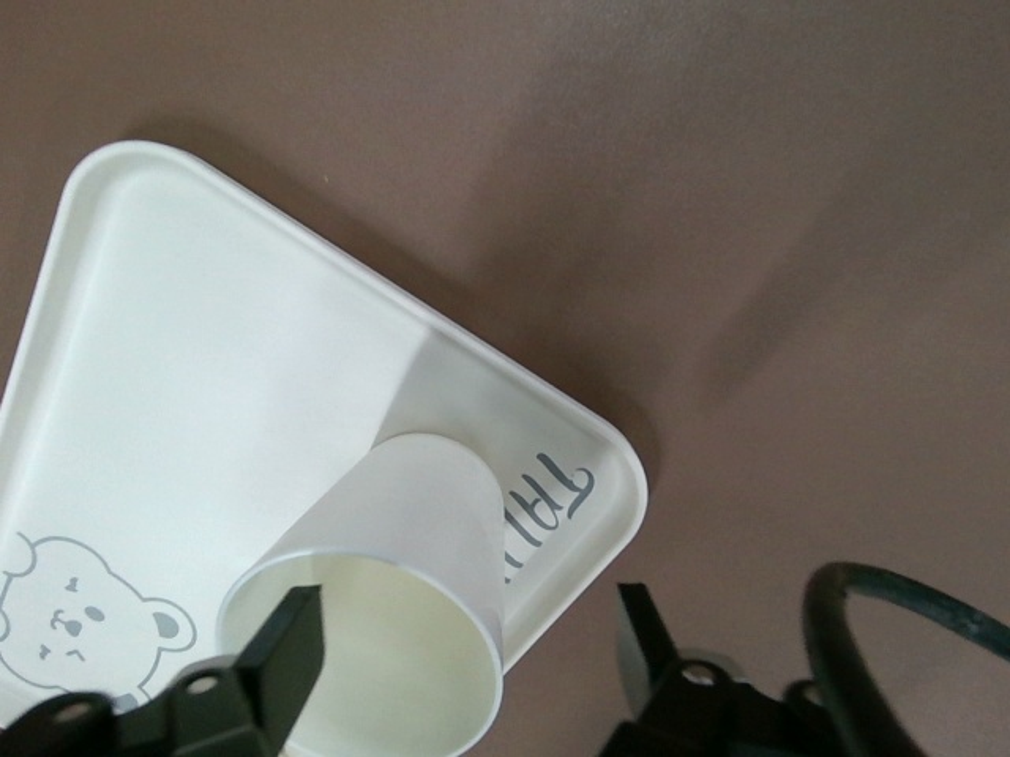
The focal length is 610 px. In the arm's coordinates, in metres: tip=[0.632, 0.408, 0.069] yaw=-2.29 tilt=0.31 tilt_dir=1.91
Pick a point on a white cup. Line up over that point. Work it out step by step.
White cup: pixel (401, 544)
Spot straight below the gripper: (488, 531)
Gap right in the picture ≈ -0.015 m
Gap up in the picture ≈ 0.023 m, after correcting for the viewing angle (in raw pixels, the point is below the landing spot)
Picture right, in the arm's axes = (cos(yaw), sin(yaw)) = (cos(-2.29), sin(-2.29)) = (-0.659, -0.752)
Picture up, in the arm's axes = (-sin(yaw), cos(yaw)) = (0.752, -0.659)
Move = gap right × picture right + gap up × picture up = -0.015 × (-0.659, -0.752) + 0.023 × (0.752, -0.659) = (0.027, -0.004) m
New position = tip + move = (0.632, 0.408) + (0.027, -0.004) = (0.659, 0.404) m
Length of the move = √(0.027² + (-0.004)²) = 0.027 m
Lined up before moving (within 0.02 m)? 0.027 ≥ 0.02, so no
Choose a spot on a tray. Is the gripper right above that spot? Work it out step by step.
Tray: pixel (215, 361)
Spot straight below the gripper: (488, 531)
Gap right in the picture ≈ -0.107 m
Gap up in the picture ≈ 0.040 m
Picture right, in the arm's axes = (cos(yaw), sin(yaw)) = (cos(-2.29), sin(-2.29)) = (-0.659, -0.752)
Picture up, in the arm's axes = (-sin(yaw), cos(yaw)) = (0.752, -0.659)
Move = gap right × picture right + gap up × picture up = -0.107 × (-0.659, -0.752) + 0.040 × (0.752, -0.659) = (0.101, 0.054) m
New position = tip + move = (0.632, 0.408) + (0.101, 0.054) = (0.733, 0.462) m
Length of the move = √(0.101² + 0.054²) = 0.115 m
Lined up (within 0.02 m)? 0.115 ≥ 0.02, so no
